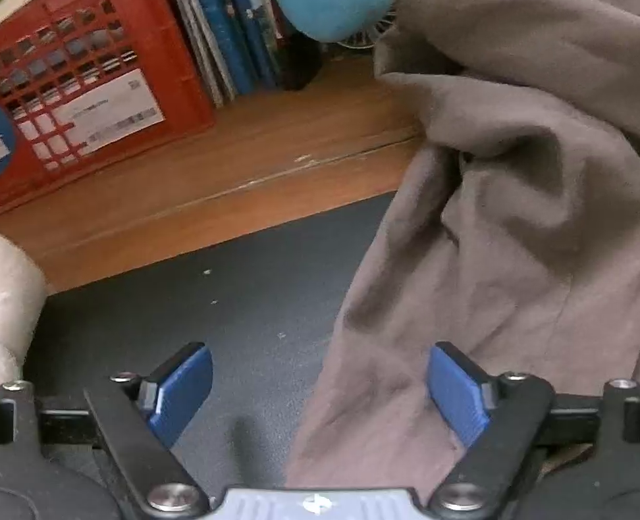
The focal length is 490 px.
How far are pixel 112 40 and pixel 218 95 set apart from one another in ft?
0.29

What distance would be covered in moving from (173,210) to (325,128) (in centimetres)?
10.3

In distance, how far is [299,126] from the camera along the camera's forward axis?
297mm

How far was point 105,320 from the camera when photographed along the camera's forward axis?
0.22 m

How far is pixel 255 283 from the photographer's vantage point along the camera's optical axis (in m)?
0.21

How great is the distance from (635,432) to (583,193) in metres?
0.08

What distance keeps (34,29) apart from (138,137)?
0.11 meters

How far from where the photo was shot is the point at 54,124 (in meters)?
0.30

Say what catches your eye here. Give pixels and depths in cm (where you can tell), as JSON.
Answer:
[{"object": "red crate", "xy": [54, 71], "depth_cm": 27.7}, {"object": "dark mat", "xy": [201, 310], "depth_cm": 20.9}, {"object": "grey garment", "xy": [583, 176]}, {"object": "cluttered desk", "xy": [213, 176], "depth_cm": 28.1}]

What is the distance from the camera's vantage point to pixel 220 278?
22.0cm

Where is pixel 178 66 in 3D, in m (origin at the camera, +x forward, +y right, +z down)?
(0.298, -0.095, -0.128)

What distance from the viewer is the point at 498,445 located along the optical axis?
2.87 inches

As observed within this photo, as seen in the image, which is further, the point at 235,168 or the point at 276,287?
the point at 235,168

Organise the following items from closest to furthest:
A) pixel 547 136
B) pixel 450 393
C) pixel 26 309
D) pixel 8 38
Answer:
1. pixel 450 393
2. pixel 547 136
3. pixel 26 309
4. pixel 8 38

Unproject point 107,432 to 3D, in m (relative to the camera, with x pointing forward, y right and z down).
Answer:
(0.076, -0.037, 0.031)

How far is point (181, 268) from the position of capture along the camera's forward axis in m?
0.23

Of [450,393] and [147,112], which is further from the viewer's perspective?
[147,112]

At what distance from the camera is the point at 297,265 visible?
215 millimetres
